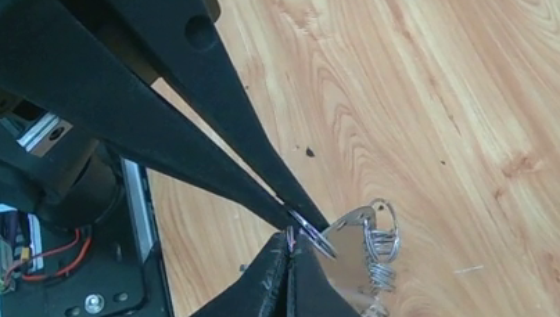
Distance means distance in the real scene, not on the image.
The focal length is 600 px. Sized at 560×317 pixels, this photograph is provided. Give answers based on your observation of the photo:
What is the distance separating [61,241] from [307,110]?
218 millimetres

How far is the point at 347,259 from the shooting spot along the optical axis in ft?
0.65

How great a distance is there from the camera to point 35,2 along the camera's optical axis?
0.377 ft

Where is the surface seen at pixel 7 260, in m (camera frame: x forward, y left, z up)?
(0.460, 0.205, -0.078)

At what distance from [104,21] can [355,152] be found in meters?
0.36

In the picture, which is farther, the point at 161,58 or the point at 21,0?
the point at 161,58

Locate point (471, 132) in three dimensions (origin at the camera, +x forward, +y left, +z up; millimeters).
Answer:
(474, -156, 21)

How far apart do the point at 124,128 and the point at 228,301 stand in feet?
0.20

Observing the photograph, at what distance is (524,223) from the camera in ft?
1.42

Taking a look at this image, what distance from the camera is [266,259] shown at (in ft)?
0.41

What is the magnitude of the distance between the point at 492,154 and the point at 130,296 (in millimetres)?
295

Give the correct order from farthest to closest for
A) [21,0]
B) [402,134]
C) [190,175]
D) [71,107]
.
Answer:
[402,134] → [190,175] → [71,107] → [21,0]

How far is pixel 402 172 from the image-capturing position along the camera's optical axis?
0.46m

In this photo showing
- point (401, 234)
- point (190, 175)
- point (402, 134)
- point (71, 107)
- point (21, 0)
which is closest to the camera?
point (21, 0)

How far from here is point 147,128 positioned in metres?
0.15

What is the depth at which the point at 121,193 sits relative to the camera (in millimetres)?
472

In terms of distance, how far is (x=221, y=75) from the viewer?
0.503ft

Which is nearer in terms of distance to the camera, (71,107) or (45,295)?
(71,107)

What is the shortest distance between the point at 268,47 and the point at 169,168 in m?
0.39

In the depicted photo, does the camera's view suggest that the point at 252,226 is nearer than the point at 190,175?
No

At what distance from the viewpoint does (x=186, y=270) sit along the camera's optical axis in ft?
1.46

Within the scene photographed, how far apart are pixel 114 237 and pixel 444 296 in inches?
9.73

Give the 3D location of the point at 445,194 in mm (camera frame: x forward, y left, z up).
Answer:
(451, -127, -28)
